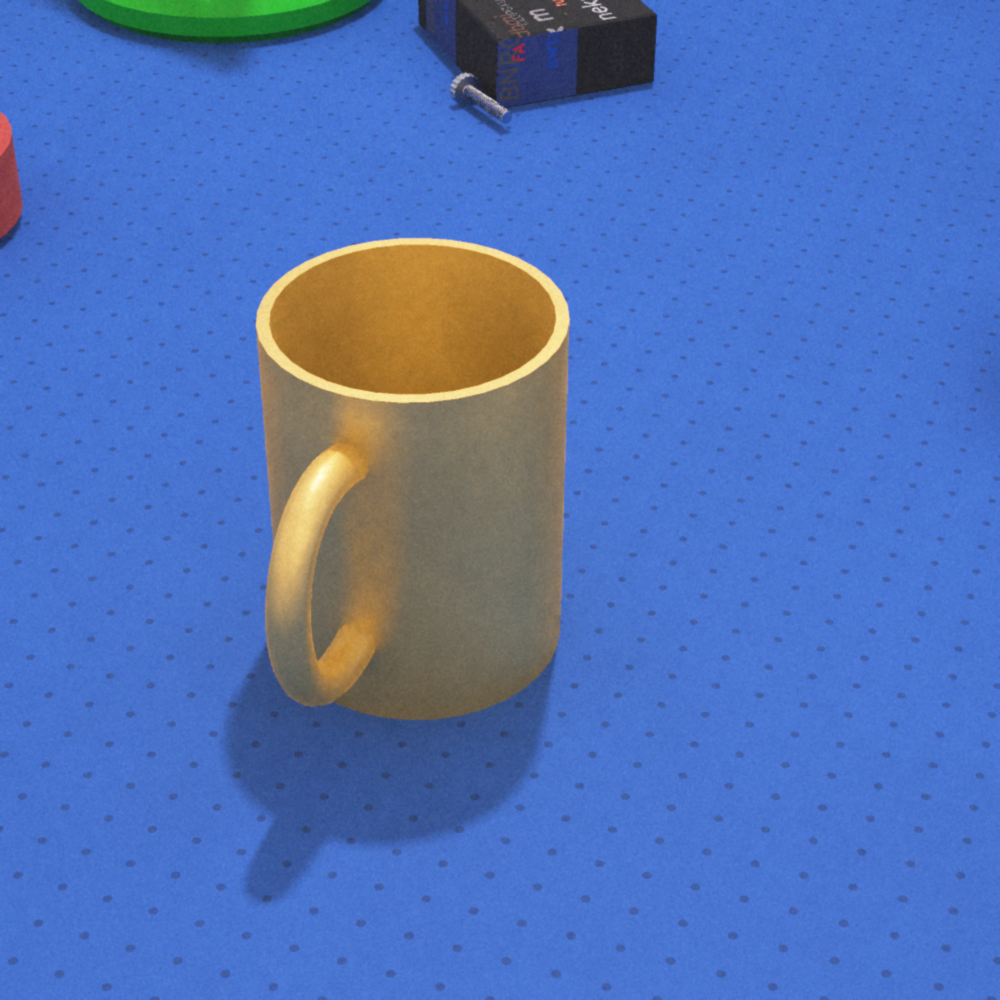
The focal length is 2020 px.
### distance from camera to the bolt near column 471, row 93 (inches)? Just the number.
29.9

### distance from camera to the mug near column 413, row 476 (inches)? Just the number.
17.8

### distance from camera to the point at column 444, row 443 (inches)? Just the number.
17.6

### distance from camera to the point at column 985, row 290 (inches)? Just the number.
26.0

